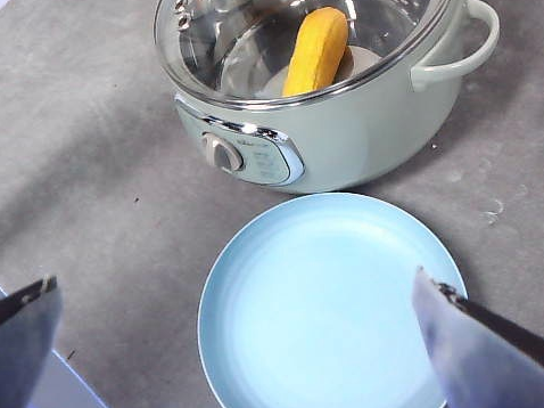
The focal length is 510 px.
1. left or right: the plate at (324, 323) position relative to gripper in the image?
right
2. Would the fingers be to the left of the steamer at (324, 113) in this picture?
yes
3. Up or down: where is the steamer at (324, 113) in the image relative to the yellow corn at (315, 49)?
down
